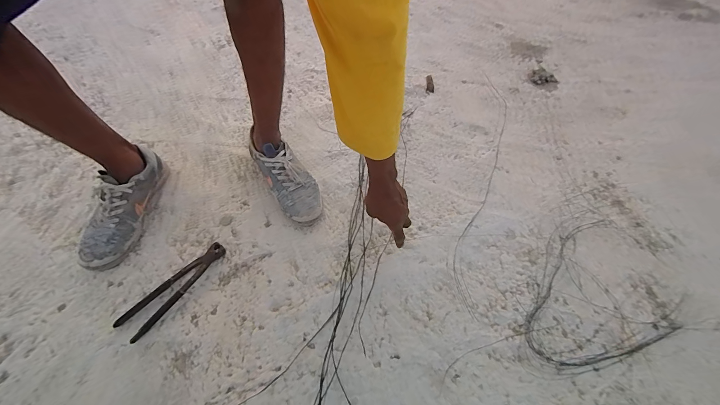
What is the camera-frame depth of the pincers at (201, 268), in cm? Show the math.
Edge pixels: (116, 327), (217, 242)
True size parallel to the image plane ≈ 26.0 cm
Size in pixels = √((217 − 116)² + (327 − 242)²) = 132 px
Focal length ≈ 310 px
Depth = focal length × true size ÷ size in pixels = 310 × 26.0 ÷ 132 = 61.1 cm
